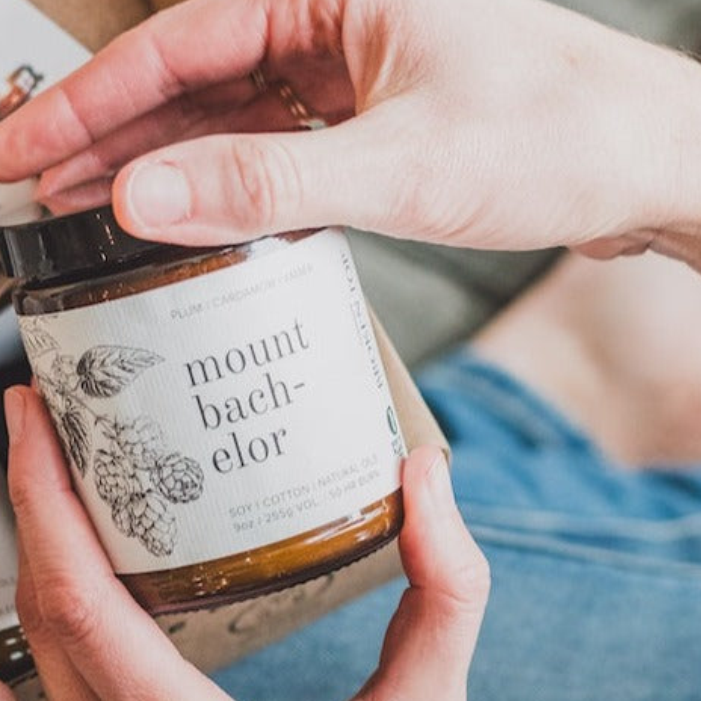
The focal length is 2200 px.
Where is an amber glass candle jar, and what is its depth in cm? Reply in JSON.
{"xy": [210, 404], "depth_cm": 40.2}
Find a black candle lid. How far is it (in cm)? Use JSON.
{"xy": [74, 247], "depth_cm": 40.4}
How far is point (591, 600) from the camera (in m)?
0.57
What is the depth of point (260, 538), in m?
0.41
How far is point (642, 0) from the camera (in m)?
0.67
